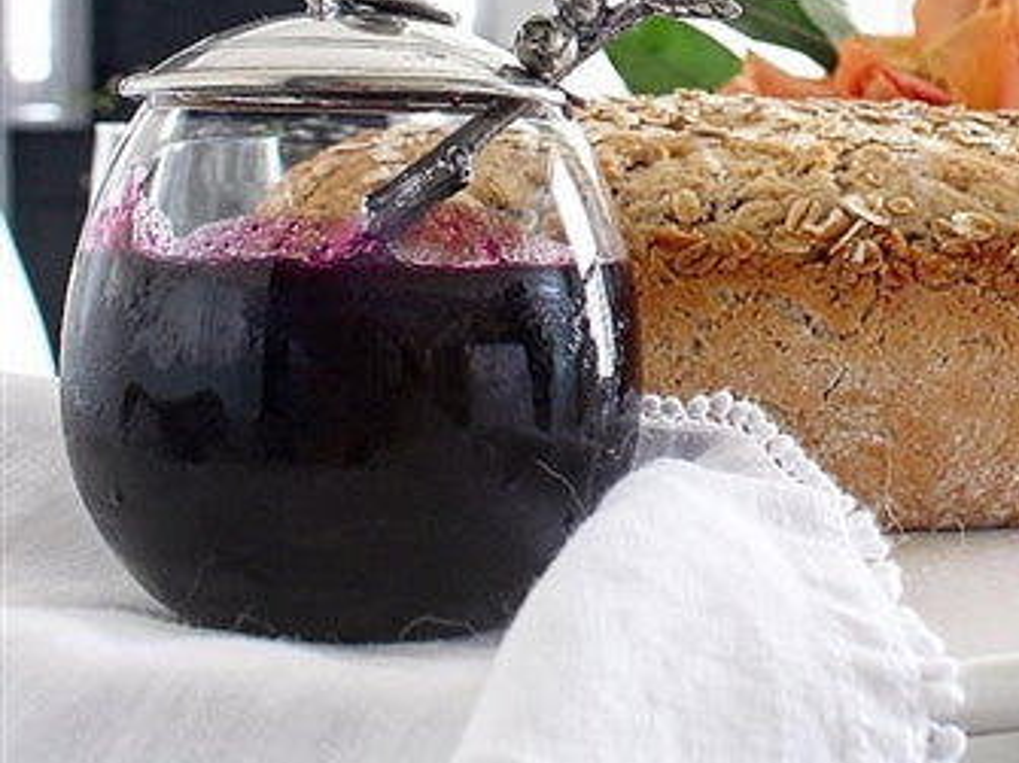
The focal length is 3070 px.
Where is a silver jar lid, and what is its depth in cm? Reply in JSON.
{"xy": [354, 34], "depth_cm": 52.9}
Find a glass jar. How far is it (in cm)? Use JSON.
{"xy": [348, 326], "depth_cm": 50.8}
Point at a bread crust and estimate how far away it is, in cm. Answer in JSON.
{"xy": [895, 284], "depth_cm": 66.1}
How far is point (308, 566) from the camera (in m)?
0.51
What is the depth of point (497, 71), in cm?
53.2
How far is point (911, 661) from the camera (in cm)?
46.6
